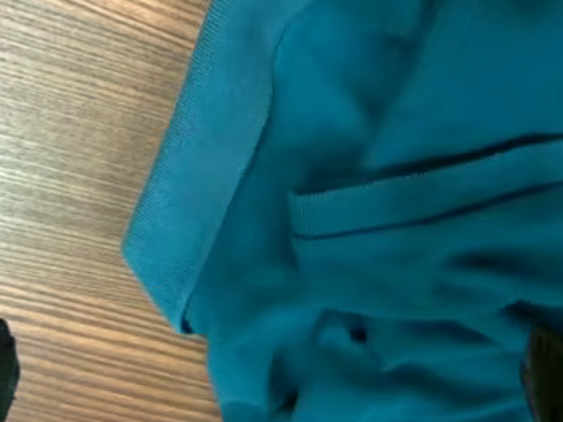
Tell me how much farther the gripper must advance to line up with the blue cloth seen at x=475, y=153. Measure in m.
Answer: 0.112
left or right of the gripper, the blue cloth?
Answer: right
